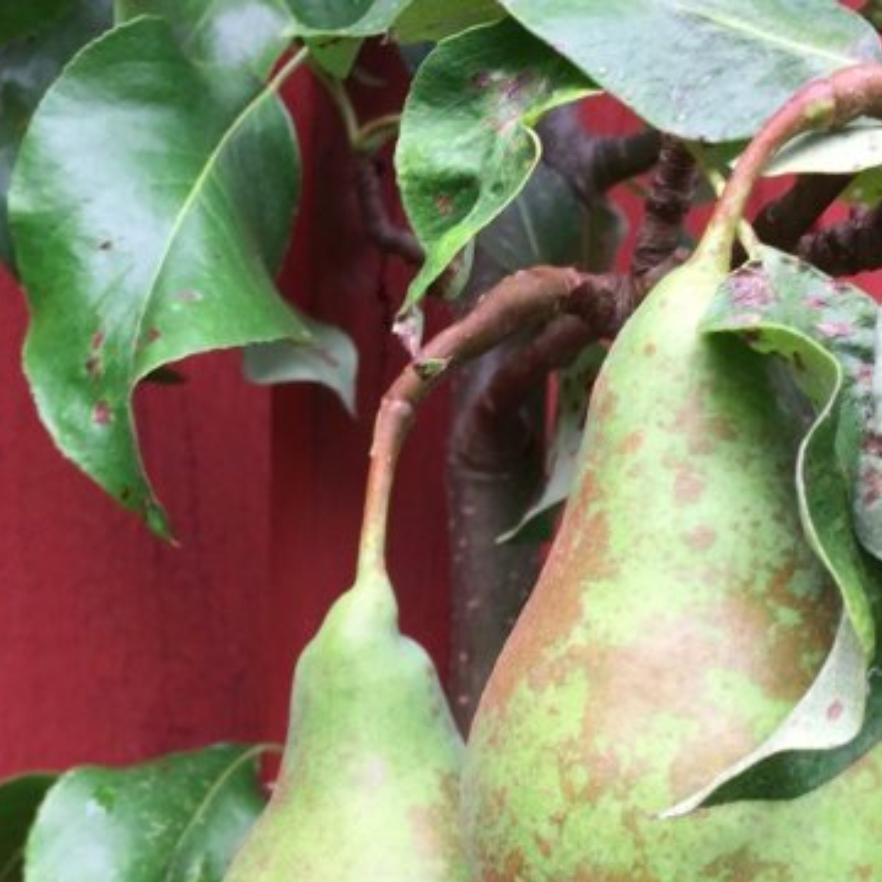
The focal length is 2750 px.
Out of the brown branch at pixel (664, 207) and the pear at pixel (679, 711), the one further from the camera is the brown branch.
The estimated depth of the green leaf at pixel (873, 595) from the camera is 38.8 centimeters.
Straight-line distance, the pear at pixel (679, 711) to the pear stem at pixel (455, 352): 9.6 centimeters.
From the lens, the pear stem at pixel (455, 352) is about 45.6 centimeters away.
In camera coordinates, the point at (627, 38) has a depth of 42.4 centimeters.
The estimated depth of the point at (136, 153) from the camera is 49.6 centimeters.
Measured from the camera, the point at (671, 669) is 39.0 centimeters away.
